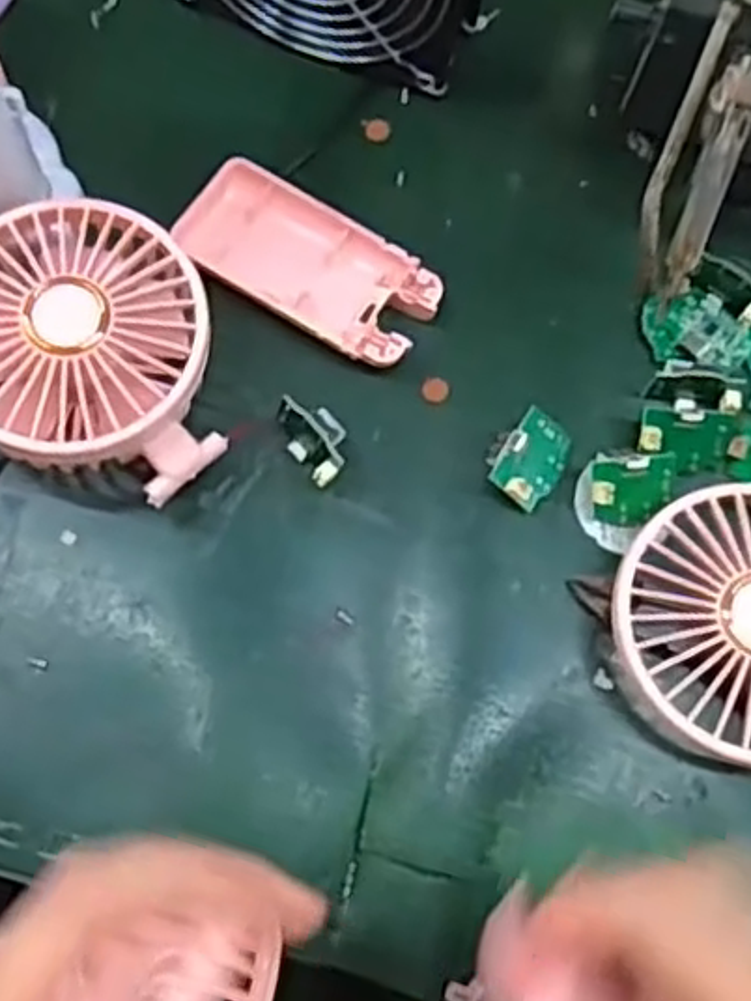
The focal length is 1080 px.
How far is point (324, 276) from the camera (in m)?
0.39
